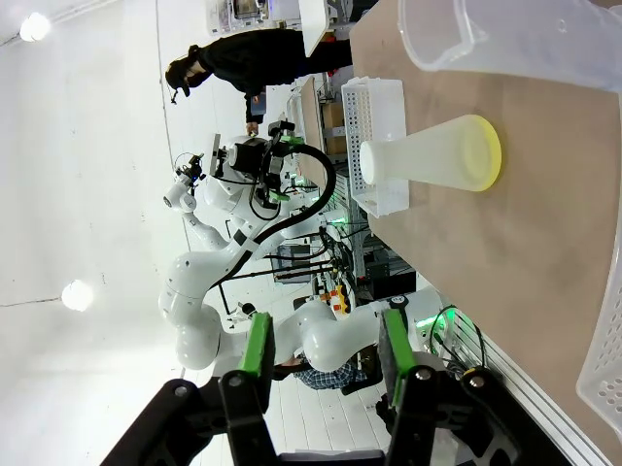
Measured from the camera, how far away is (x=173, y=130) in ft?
13.26

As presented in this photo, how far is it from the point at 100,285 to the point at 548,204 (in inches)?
220.47

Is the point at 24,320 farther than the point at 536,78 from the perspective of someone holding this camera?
Yes

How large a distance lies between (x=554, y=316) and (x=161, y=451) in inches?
16.00

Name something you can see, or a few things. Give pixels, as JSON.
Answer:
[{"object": "flask", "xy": [428, 156]}]

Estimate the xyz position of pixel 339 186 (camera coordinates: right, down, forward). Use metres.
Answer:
(0.162, -0.301, 2.058)

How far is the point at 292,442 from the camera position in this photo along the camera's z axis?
9.012ft

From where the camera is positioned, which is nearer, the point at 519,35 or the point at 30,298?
the point at 519,35

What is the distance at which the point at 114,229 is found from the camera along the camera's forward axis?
4.39m

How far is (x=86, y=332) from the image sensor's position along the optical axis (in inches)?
180.31

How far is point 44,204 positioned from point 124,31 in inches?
105.04

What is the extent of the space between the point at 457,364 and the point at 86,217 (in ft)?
16.35

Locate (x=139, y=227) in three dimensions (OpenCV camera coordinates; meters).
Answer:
(-2.367, -0.142, 4.443)

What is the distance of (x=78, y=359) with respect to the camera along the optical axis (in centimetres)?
394.1

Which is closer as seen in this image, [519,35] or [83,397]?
[519,35]

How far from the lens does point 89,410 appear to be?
3.09 meters

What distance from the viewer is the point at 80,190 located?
13.438 ft

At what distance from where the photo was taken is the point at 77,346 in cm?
425.3
